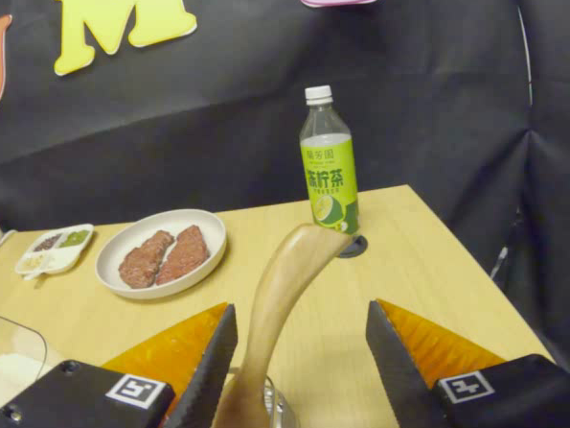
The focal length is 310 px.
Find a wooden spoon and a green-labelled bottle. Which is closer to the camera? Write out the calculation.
Wooden spoon: pixel (280, 296), depth ≈ 13.9 cm
Green-labelled bottle: pixel (329, 168), depth ≈ 34.1 cm
Depths: 13.9 < 34.1
Closer to the camera: wooden spoon
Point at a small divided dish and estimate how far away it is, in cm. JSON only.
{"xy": [54, 249], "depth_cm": 42.9}
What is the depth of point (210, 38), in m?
0.512
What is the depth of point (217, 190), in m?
0.637
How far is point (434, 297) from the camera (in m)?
0.272
